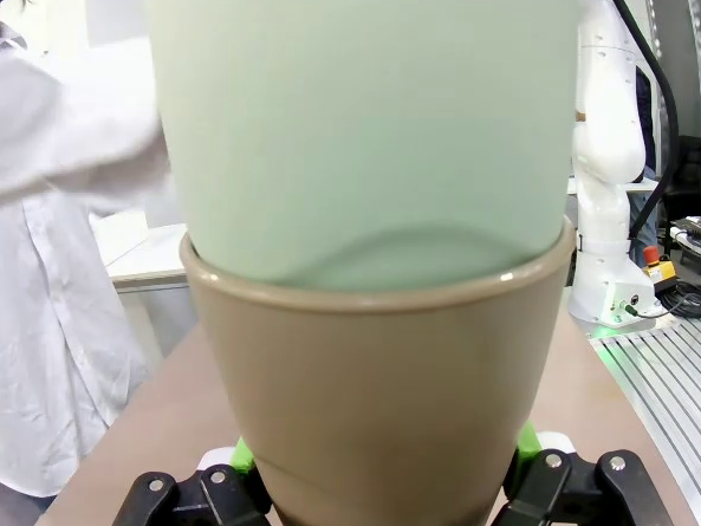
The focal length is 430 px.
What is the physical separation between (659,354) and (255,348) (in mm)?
840

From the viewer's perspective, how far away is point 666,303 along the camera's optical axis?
777mm

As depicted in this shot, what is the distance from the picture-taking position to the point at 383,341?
0.196 ft

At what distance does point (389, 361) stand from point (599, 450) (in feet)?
1.246

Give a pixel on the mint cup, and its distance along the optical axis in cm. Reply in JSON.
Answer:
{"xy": [365, 127], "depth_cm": 5.2}

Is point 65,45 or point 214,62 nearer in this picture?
point 214,62

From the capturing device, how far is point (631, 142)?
596mm

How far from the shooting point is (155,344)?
80.30 inches

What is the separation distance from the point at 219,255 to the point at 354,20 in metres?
0.040

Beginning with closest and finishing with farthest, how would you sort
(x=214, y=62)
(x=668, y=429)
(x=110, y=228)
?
1. (x=214, y=62)
2. (x=668, y=429)
3. (x=110, y=228)

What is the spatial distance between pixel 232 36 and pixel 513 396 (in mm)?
76

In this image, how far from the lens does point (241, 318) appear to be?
0.211 ft

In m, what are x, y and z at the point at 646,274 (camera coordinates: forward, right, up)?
(0.819, 0.677, -0.022)

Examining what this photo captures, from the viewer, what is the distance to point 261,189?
0.057 m

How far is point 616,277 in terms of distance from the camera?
747 mm

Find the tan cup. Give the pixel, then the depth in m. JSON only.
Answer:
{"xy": [377, 409], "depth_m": 0.066}

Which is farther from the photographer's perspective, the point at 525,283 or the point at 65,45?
the point at 65,45

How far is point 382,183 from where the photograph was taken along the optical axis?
2.16 inches

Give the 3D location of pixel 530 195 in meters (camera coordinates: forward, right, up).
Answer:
(0.060, 0.027, 0.010)
